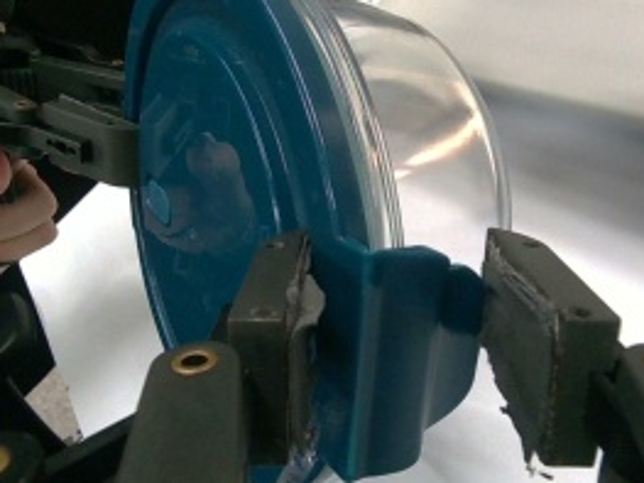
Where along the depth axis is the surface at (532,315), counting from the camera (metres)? 0.077 m from the camera.
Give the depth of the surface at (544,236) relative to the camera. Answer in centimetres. Somewhere near 23.6 cm.
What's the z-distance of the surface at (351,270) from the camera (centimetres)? Looks like 8.9 cm.
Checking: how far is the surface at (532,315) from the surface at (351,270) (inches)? 1.2 in
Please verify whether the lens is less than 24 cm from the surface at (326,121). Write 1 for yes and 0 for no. 1
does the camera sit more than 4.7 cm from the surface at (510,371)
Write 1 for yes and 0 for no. 1
